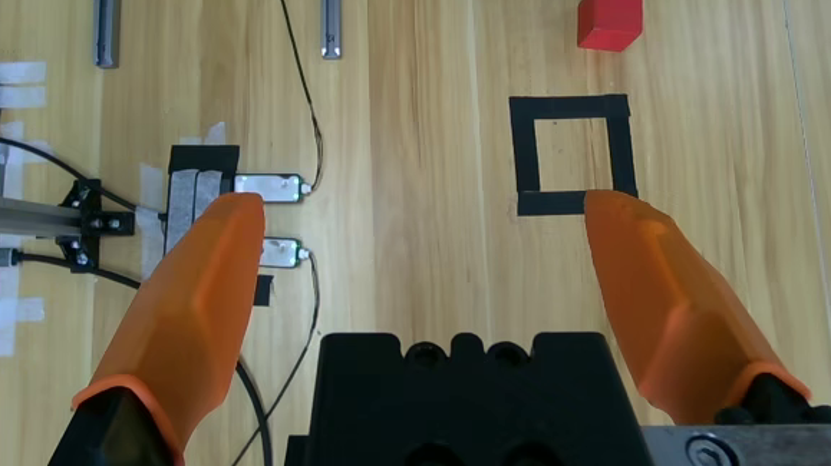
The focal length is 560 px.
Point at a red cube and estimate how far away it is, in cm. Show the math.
Position in the image: (609, 9)
Opposite edges: (579, 17), (642, 17)
Apparent size = 642 − 579 = 63 px
Actual size ≈ 5.0 cm
Depth = focal length × actual size / apparent size = 560 × 5.0 / 63 = 44.4 cm
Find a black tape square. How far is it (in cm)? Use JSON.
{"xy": [526, 109], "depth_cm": 47.9}
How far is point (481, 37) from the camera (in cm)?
48.7
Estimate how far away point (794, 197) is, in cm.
47.6
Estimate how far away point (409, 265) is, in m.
0.46
